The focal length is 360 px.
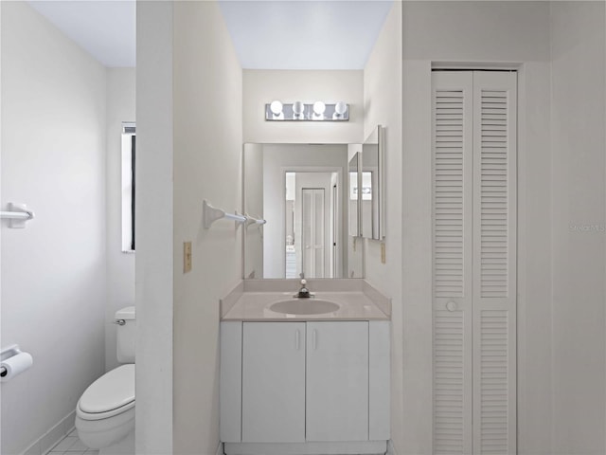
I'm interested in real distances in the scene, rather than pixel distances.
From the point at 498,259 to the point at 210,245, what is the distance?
4.66 ft

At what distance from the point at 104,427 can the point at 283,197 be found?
1.72 m

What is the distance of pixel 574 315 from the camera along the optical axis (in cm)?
160

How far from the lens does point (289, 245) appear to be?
269 centimetres

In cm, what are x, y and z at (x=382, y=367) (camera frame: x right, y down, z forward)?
(43, 75, 193)

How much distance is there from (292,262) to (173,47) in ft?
5.70

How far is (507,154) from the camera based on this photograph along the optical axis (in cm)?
177

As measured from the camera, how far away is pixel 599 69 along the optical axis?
144cm

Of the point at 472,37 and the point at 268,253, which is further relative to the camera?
the point at 268,253

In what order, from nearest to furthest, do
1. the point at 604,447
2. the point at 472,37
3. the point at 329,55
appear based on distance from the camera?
the point at 604,447, the point at 472,37, the point at 329,55

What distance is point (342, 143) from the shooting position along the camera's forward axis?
8.84 feet

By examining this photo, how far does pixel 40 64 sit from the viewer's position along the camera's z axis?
2.02 m

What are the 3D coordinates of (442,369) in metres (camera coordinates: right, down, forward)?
(0.69, 0.70, 1.77)

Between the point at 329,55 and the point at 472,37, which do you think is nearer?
the point at 472,37

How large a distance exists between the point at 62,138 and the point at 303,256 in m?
1.72

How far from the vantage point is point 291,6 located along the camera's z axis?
1.96 metres

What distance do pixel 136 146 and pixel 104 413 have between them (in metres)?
1.31

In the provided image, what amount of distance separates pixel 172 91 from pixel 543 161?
171 cm

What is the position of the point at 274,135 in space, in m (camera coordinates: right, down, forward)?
(-0.22, -0.69, 2.69)

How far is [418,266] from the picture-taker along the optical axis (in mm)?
1737

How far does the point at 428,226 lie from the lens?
1.74 m

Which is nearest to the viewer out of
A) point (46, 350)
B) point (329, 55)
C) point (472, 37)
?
point (472, 37)

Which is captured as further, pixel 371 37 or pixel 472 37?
pixel 371 37
